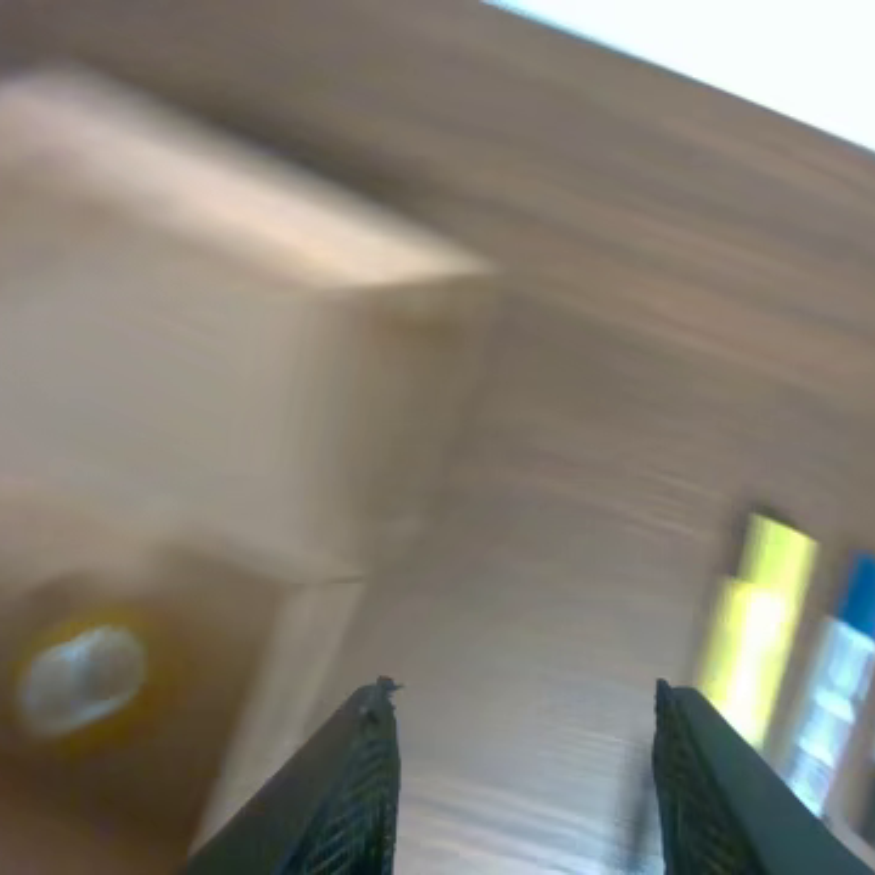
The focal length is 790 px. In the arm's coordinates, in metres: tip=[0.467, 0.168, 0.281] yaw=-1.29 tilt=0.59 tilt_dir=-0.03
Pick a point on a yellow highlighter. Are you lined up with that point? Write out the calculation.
Yellow highlighter: at (757, 618)
Spot straight below the gripper: (410, 581)
Error right in the image ≈ 0.171 m
Error up in the image ≈ -0.018 m
Image right, in the arm's axes = (cos(yaw), sin(yaw)) = (cos(-1.29), sin(-1.29)) = (0.277, -0.961)
Image up, in the arm's axes = (-sin(yaw), cos(yaw)) = (0.961, 0.277)
Move = error right × image right + error up × image up = 0.171 × (0.277, -0.961) + (-0.018) × (0.961, 0.277) = (0.030, -0.169) m
New position = tip + move = (0.467, 0.168) + (0.030, -0.169) = (0.497, -0.001) m
Distance to move = √(0.030² + (-0.169)²) = 0.172 m
Lined up (within 0.02 m)? 0.172 ≥ 0.02, so no
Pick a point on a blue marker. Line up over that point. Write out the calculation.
Blue marker: at (873, 594)
Spot straight below the gripper: (410, 581)
Error right in the image ≈ 0.246 m
Error up in the image ≈ -0.007 m
Image right, in the arm's axes = (cos(yaw), sin(yaw)) = (cos(-1.29), sin(-1.29)) = (0.277, -0.961)
Image up, in the arm's axes = (-sin(yaw), cos(yaw)) = (0.961, 0.277)
Move = error right × image right + error up × image up = 0.246 × (0.277, -0.961) + (-0.007) × (0.961, 0.277) = (0.061, -0.238) m
New position = tip + move = (0.467, 0.168) + (0.061, -0.238) = (0.528, -0.070) m
Distance to move = √(0.061² + (-0.238)²) = 0.246 m
Lined up before moving (within 0.02 m)? 0.246 ≥ 0.02, so no
